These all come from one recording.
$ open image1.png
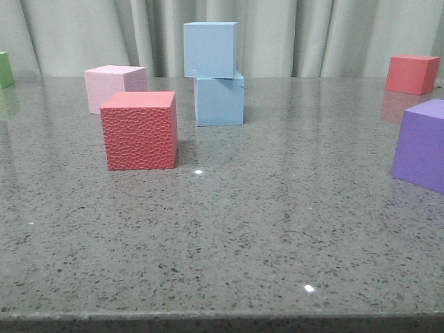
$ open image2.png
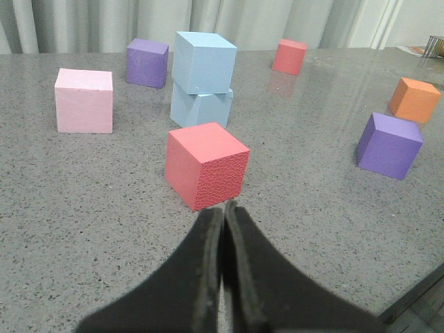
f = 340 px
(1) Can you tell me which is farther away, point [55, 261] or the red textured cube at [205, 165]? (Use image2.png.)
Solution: The red textured cube at [205, 165].
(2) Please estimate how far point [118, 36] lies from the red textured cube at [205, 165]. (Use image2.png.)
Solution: Approx. 49.5 centimeters.
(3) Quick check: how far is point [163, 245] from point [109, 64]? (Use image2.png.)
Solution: Approx. 44.0 centimeters.
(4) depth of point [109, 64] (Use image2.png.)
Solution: Approx. 63.0 centimeters.
